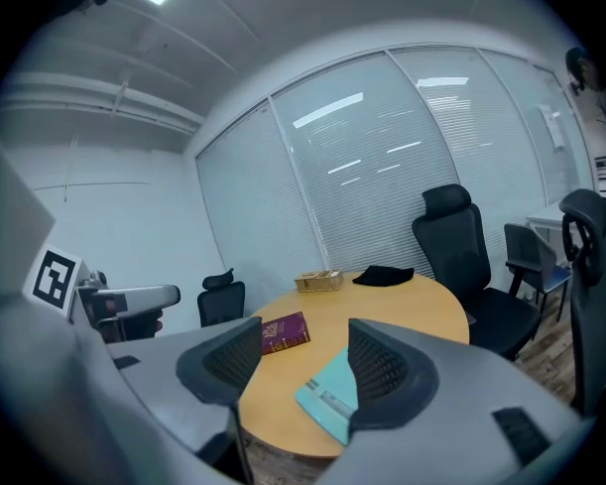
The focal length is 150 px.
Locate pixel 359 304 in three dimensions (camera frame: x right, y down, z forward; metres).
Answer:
(0.242, 0.269, 0.593)

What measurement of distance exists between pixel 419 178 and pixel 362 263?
0.68 m

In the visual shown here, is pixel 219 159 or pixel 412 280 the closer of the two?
pixel 412 280

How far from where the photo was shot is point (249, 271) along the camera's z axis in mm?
1343

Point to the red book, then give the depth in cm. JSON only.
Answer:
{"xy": [283, 334], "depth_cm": 48.4}

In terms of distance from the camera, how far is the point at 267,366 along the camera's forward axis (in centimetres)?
38.9

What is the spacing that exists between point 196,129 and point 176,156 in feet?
1.31

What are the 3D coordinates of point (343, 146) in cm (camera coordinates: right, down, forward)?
(27.2, -65.0, 89.2)

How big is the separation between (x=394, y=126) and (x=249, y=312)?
2.03 m

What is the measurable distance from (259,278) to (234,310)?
366 millimetres

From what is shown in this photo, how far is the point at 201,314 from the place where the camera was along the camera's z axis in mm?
1060

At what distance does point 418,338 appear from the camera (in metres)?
0.06

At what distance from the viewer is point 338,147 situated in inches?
35.59

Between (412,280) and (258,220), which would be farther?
(258,220)

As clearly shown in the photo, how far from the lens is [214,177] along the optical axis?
1.30 meters

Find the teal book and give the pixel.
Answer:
(326, 394)

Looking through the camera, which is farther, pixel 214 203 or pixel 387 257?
pixel 214 203

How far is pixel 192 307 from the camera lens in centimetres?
113.1

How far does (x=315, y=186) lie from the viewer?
1.01 m
